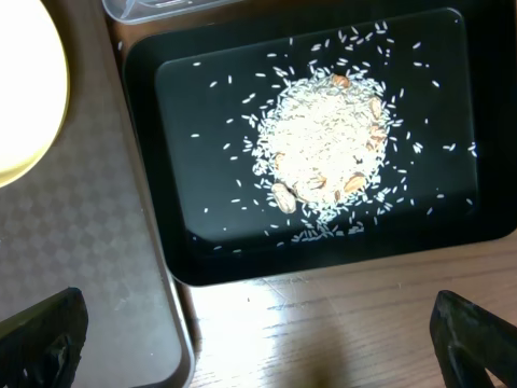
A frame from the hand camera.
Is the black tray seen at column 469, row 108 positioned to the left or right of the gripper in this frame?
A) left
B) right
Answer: B
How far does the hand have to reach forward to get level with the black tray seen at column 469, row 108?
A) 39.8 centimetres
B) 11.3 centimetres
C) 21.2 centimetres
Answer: C
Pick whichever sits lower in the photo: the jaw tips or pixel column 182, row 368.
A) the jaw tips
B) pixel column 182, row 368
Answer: B
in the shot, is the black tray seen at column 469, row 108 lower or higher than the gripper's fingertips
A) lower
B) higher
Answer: B
